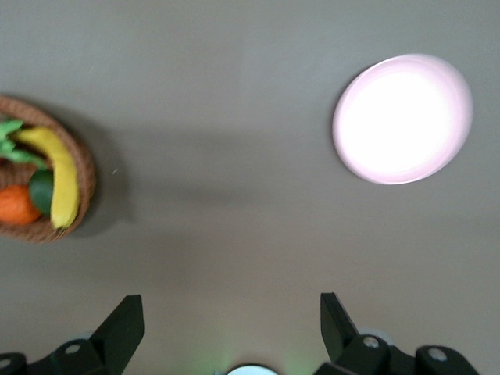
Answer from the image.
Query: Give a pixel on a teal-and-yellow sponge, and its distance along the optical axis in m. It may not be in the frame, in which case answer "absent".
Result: absent
Query: Locate the pink plate and estimate the distance from the camera (m). It may not be in the frame, in which case answer "absent".
Result: (402, 118), 0.483 m
